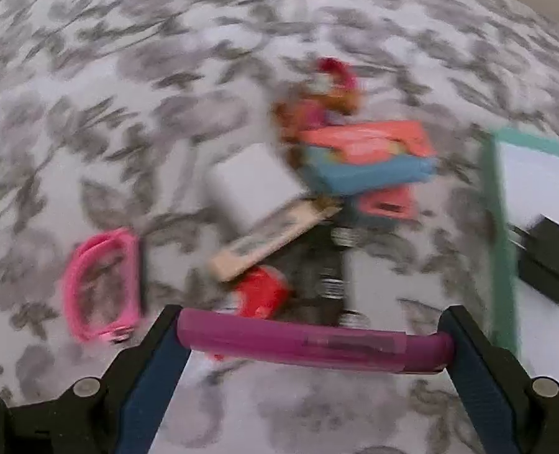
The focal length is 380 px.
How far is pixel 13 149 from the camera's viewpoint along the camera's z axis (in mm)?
238

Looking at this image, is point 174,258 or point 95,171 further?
point 95,171

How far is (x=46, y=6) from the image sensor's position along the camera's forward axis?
1.038 feet

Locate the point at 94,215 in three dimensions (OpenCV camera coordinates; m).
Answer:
(-0.117, -0.006, 0.221)

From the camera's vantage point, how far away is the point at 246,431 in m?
0.177

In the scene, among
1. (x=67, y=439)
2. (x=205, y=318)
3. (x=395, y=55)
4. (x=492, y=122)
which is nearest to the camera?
(x=67, y=439)

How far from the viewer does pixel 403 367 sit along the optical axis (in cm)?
10.0

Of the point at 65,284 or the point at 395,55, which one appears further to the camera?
the point at 395,55

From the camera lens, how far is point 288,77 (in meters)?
0.273

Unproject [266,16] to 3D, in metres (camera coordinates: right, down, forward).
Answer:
(-0.014, -0.185, 0.301)

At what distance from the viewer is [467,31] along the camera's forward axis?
316mm

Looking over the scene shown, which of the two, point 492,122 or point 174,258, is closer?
point 174,258

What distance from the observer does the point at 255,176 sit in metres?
0.208

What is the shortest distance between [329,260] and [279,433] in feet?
0.309

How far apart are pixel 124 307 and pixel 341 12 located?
0.995 ft

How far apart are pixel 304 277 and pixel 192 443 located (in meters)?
0.106

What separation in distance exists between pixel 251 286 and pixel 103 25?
0.944ft

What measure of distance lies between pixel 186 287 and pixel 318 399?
0.093 metres

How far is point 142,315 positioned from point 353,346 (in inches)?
5.37

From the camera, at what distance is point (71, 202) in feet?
0.733

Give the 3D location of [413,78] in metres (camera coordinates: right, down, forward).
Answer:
(0.107, -0.120, 0.279)

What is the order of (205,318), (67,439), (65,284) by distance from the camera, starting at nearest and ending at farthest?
(67,439), (205,318), (65,284)

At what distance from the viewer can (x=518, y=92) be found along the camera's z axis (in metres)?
0.276
